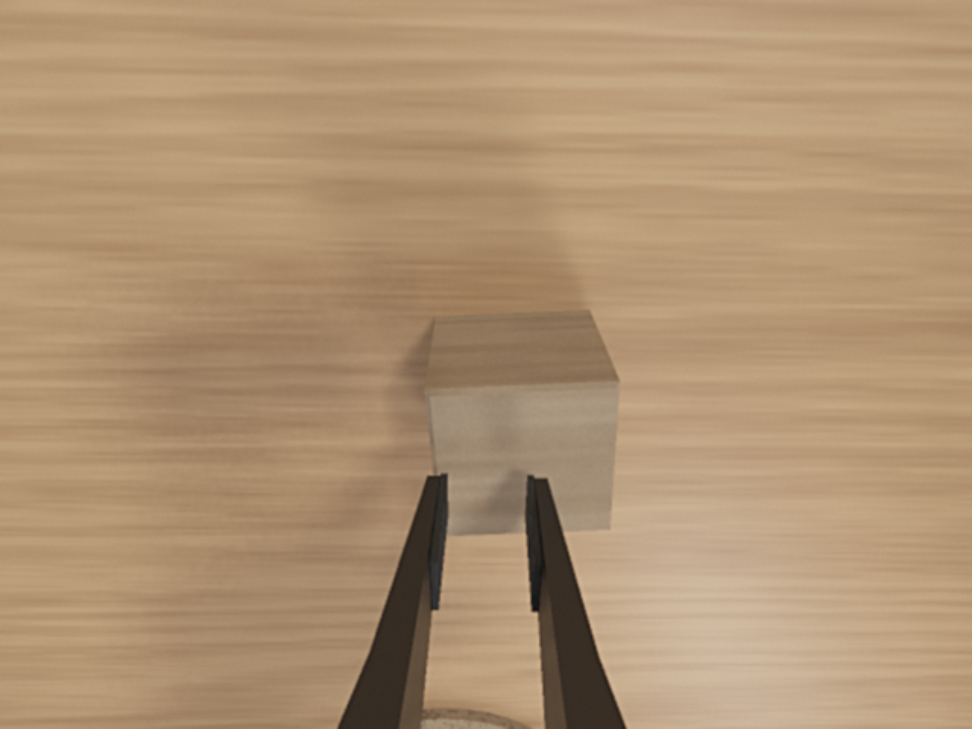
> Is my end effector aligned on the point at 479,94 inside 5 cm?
no
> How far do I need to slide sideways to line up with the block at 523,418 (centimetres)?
right 0.7
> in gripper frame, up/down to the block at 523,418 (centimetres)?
up 1.3
